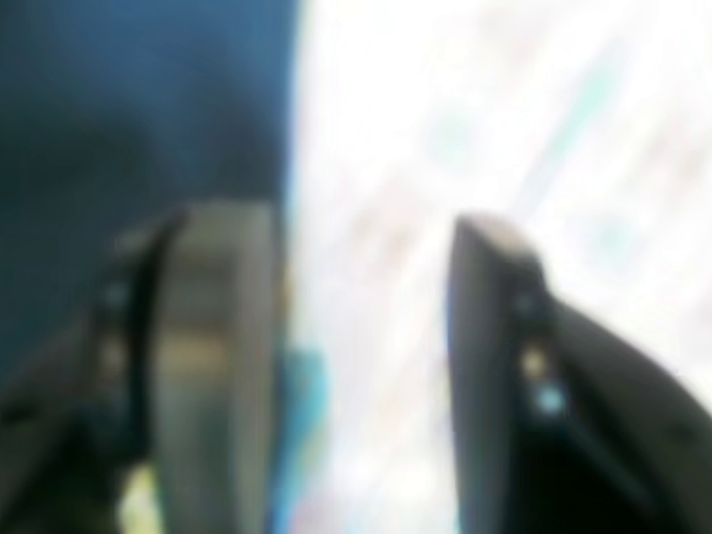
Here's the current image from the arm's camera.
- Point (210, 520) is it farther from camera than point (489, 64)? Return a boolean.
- False
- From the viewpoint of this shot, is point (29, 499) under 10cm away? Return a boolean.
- True
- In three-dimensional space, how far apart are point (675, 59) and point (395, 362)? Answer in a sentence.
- A straight line from point (675, 59) to point (395, 362) would be 8.4cm long.
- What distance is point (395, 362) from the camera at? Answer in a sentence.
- Looking through the camera, point (395, 362) is about 18.8cm away.
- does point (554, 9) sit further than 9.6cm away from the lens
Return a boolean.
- True
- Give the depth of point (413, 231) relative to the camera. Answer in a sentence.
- From the viewpoint of this photo, point (413, 231) is 19.1cm away.
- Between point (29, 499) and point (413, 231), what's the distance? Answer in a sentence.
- The vector from point (29, 499) to point (413, 231) has a length of 12.6cm.
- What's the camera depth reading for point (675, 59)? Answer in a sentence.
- The distance between the lens and point (675, 59) is 20.0cm.
